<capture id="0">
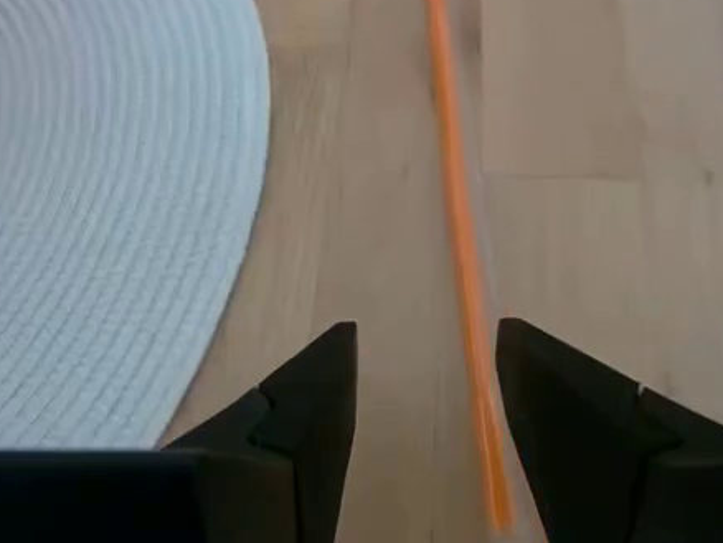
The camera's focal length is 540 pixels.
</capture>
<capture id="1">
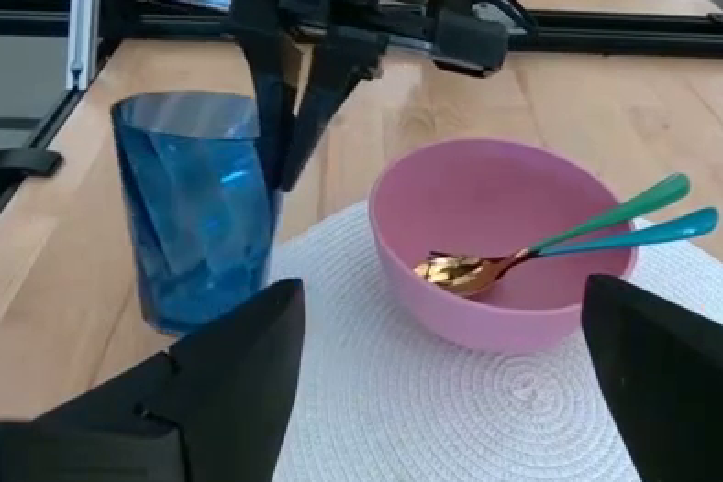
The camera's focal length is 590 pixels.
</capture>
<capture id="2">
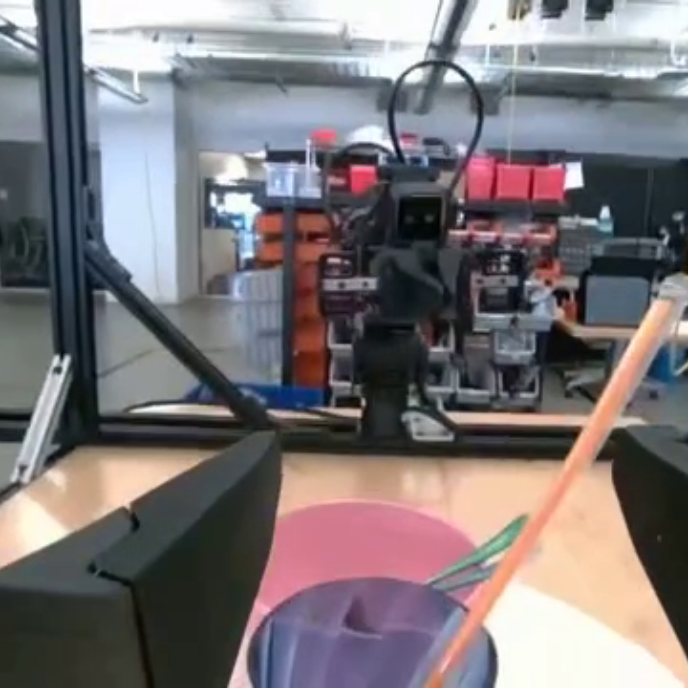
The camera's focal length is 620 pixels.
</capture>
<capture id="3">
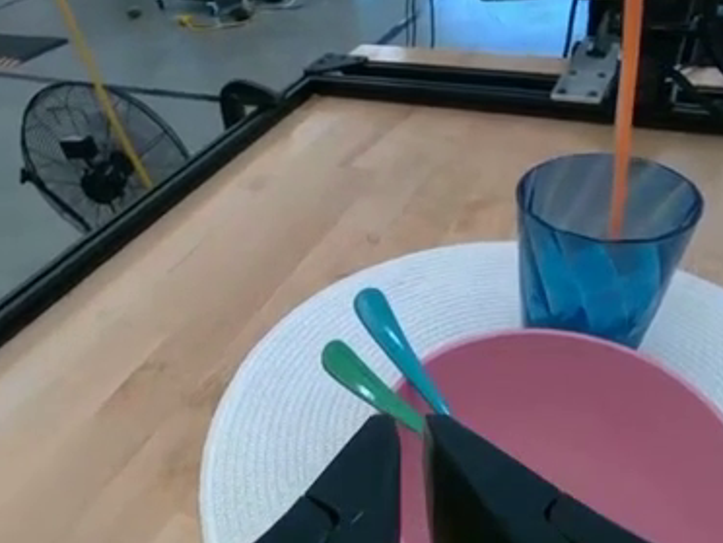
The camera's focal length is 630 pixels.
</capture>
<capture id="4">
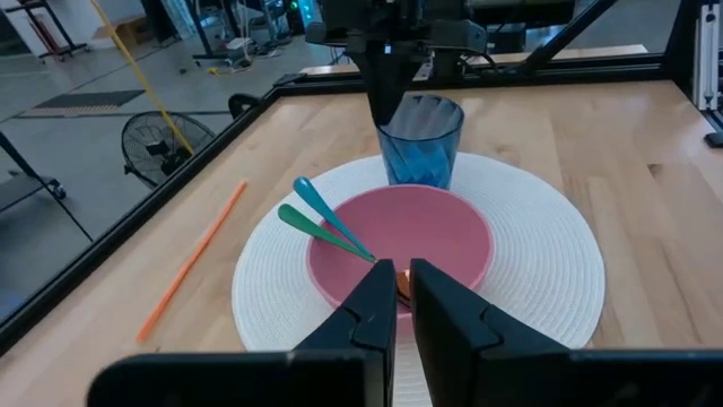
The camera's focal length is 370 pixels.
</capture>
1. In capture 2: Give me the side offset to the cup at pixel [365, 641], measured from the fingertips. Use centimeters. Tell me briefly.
Something like 1.9 centimetres left.
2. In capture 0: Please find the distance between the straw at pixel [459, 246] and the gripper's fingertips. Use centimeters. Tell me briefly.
I estimate 5.7 centimetres.
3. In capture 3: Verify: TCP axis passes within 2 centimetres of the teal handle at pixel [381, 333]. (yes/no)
no
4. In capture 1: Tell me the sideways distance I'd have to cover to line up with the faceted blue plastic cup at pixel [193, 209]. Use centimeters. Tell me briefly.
Should be 9.7 centimetres left.
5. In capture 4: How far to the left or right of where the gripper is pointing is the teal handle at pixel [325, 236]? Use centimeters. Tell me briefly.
4.4 centimetres left, roughly.
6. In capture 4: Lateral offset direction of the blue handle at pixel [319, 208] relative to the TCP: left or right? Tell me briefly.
My answer: left.
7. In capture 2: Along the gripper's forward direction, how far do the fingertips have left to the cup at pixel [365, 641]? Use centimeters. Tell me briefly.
About 9.7 centimetres.
